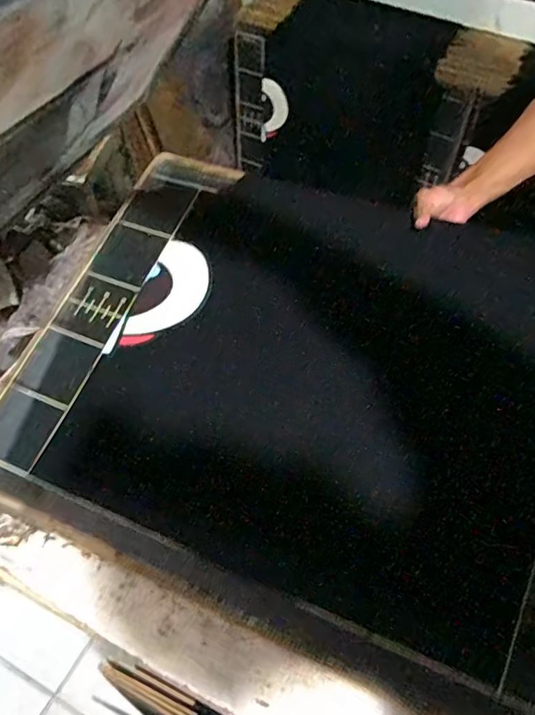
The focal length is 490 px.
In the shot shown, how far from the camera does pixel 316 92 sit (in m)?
1.849

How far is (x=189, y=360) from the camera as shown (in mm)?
697

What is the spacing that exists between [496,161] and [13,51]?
0.647 m

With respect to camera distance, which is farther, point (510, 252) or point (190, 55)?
point (190, 55)

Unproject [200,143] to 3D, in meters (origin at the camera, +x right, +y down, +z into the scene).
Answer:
(-0.249, -0.775, 2.032)

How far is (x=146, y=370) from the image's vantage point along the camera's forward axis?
689 mm

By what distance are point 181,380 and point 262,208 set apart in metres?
0.289

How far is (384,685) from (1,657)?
1145 mm

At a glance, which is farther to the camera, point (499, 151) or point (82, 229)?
point (82, 229)

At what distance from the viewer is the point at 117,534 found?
57.8 cm

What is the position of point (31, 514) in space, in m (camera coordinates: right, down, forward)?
(-0.298, 0.202, 0.606)

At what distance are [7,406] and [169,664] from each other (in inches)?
15.92

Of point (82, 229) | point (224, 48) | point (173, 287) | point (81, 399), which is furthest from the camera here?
point (224, 48)

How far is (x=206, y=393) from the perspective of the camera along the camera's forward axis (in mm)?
681

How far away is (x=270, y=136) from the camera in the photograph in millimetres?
1972

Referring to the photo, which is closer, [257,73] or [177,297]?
[177,297]

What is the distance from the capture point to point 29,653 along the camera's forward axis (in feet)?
3.851

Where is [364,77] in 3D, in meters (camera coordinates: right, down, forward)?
(0.316, -0.874, 1.761)

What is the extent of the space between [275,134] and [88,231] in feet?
4.066

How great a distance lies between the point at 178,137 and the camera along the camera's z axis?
2.010 metres

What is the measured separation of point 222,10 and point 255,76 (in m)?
0.200

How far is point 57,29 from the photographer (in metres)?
0.408

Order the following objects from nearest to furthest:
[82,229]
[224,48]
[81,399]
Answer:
[81,399] → [82,229] → [224,48]
